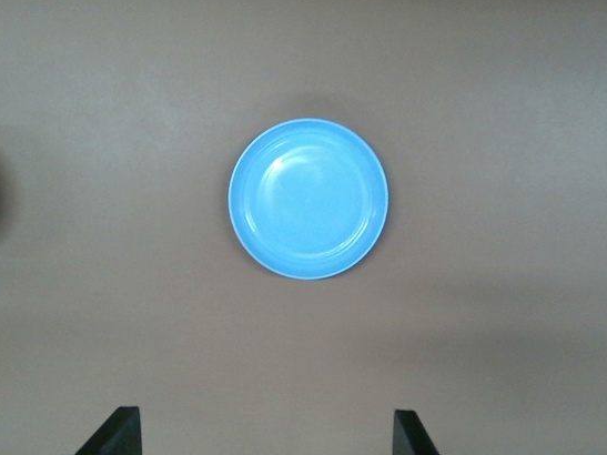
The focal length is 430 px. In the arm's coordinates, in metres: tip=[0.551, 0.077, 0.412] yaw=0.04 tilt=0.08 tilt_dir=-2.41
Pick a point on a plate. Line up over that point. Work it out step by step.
Plate: at (307, 198)
Where the gripper would land: (305, 256)
Error right in the image ~ 0.004 m
Error up in the image ~ 0.075 m
Image right, in the arm's axes = (cos(yaw), sin(yaw)) = (cos(0.04), sin(0.04)) = (0.999, 0.040)
Image up, in the arm's axes = (-sin(yaw), cos(yaw)) = (-0.040, 0.999)
Move = error right * image right + error up * image up = 0.004 * (0.999, 0.040) + 0.075 * (-0.040, 0.999) = (0.001, 0.075) m
Goal = tip + move = (0.551, 0.077) + (0.001, 0.075) = (0.552, 0.152) m
Length of the move = sqrt(0.001**2 + 0.075**2) = 0.075 m
Lined up to begin with (within 0.02 m)? 0.075 >= 0.02, so no
